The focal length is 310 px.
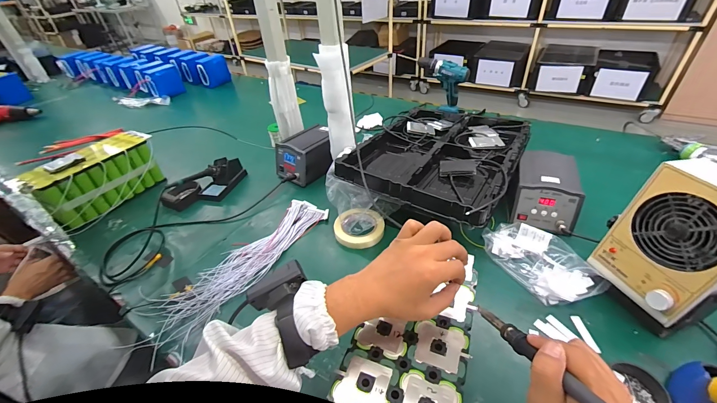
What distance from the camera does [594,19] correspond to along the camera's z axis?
79.93 inches

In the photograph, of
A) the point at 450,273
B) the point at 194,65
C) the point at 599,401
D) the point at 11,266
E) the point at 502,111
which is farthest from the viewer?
the point at 502,111

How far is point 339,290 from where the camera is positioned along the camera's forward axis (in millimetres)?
353

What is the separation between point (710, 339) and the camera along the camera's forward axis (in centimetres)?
48.6

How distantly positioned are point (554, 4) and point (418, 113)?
6.321 ft

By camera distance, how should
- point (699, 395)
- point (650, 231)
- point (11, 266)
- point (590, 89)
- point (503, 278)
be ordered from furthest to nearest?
1. point (590, 89)
2. point (11, 266)
3. point (503, 278)
4. point (650, 231)
5. point (699, 395)

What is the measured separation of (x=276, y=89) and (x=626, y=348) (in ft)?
3.017

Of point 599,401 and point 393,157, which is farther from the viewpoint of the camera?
point 393,157

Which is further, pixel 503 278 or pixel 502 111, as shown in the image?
pixel 502 111

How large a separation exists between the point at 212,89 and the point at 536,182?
5.200ft

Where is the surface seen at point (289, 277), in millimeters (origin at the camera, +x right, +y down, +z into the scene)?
(-81, 90, 367)

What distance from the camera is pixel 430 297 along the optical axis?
35.6 cm

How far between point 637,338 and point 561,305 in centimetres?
11.0

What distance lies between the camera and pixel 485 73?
2.458 m

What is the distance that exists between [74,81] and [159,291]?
1718 mm

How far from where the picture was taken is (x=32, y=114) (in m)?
1.357

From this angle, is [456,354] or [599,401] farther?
[456,354]

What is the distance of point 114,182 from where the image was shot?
81.4 centimetres

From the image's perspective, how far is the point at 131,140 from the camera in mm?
869

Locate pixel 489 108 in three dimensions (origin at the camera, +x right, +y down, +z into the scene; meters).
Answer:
(1.106, -0.781, 2.612)

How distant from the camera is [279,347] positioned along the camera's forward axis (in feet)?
1.033

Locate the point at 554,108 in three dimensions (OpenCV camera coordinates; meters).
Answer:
(1.545, -0.731, 2.445)

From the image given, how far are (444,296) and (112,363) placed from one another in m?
0.828
